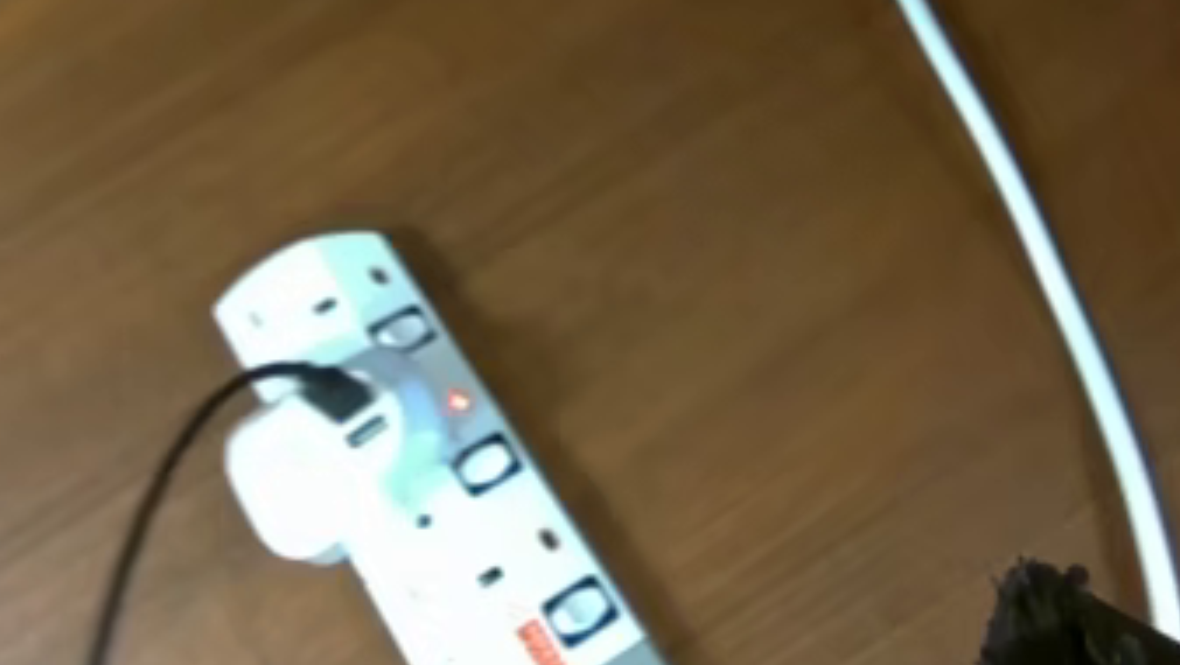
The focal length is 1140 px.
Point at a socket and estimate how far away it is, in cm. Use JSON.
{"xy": [502, 593], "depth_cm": 35.0}
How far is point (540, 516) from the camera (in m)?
0.36
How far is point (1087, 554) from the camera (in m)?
0.34
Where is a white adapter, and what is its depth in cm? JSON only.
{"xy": [292, 467], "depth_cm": 34.8}
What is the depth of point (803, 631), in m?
0.35
